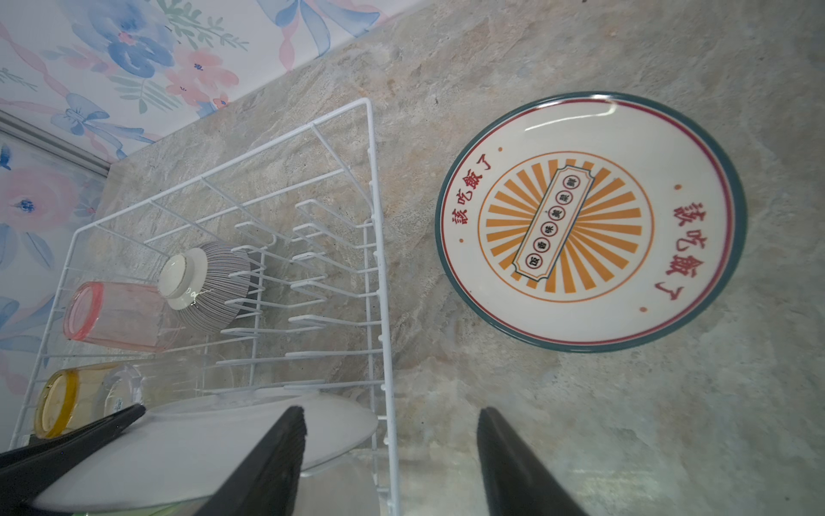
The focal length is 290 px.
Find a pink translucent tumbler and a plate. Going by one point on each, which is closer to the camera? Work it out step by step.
Pink translucent tumbler: at (121, 316), depth ≈ 33.8 cm
Plate: at (591, 217), depth ≈ 23.0 cm
Depths: 23.0 < 33.8
Closer to the camera: plate
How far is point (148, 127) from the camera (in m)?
0.63
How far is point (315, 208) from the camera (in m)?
0.38
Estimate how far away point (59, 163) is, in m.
0.67
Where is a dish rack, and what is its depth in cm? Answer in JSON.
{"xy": [307, 334], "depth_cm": 33.2}
